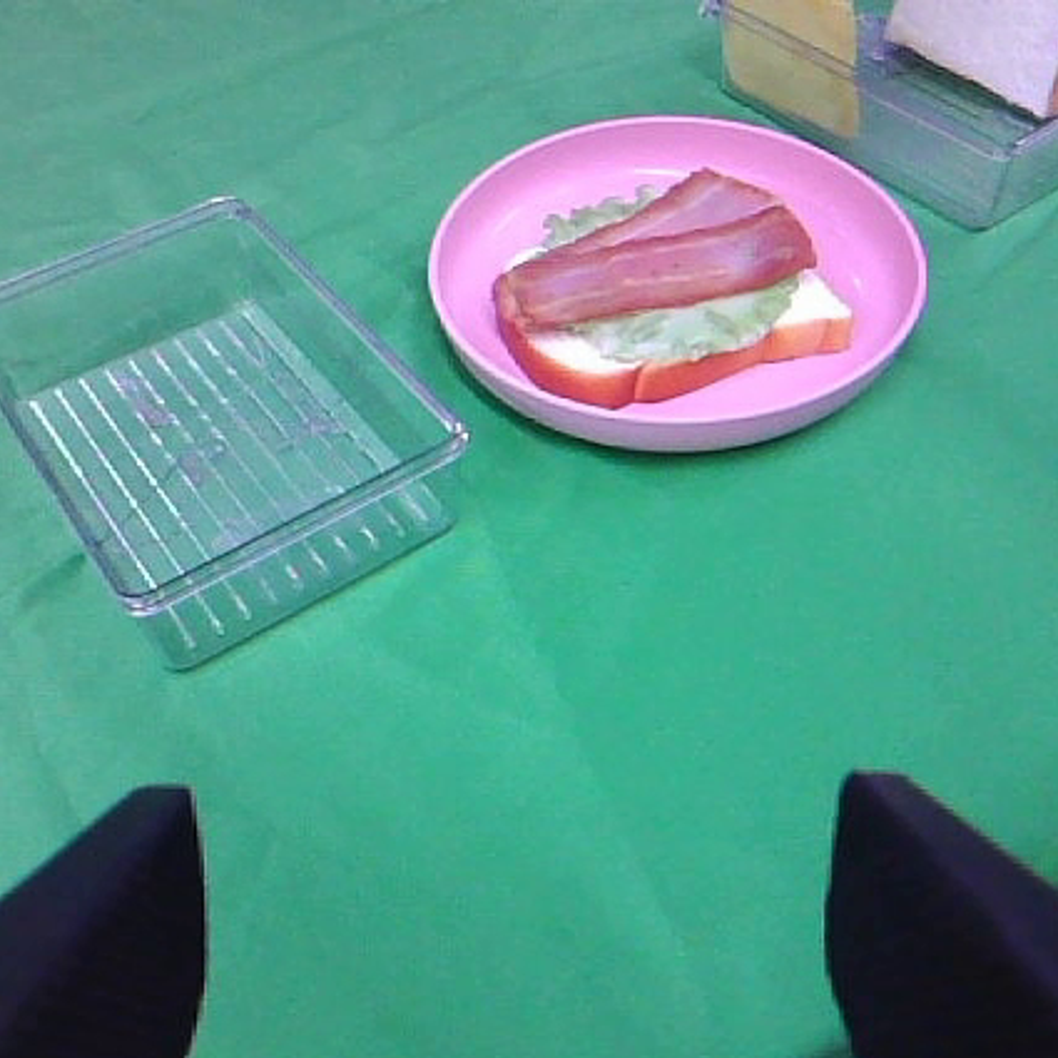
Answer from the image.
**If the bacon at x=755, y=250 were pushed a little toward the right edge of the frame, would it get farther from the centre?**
Yes

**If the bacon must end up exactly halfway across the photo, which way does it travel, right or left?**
Left

